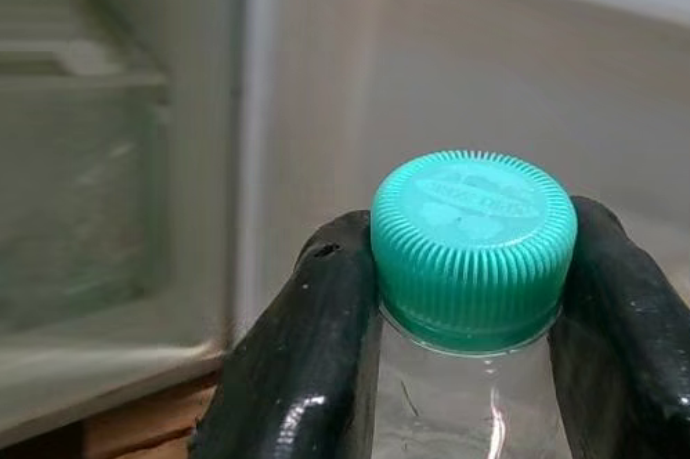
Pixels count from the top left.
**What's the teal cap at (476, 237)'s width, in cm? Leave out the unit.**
2.9

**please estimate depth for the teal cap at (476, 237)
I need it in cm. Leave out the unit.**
7.7

